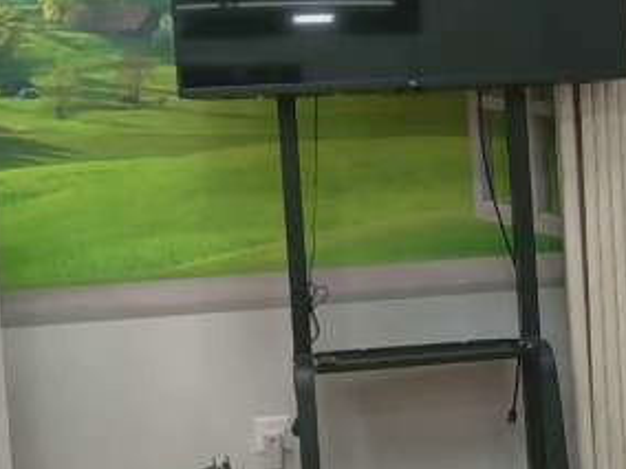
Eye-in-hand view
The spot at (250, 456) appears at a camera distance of 2.04 m.
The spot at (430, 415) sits 2.03 m from the camera.
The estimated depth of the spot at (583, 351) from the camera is 1.89 m.
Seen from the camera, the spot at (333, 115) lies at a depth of 2.05 m.
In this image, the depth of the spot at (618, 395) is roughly 1.87 m.
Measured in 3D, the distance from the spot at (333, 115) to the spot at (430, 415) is 0.75 m.
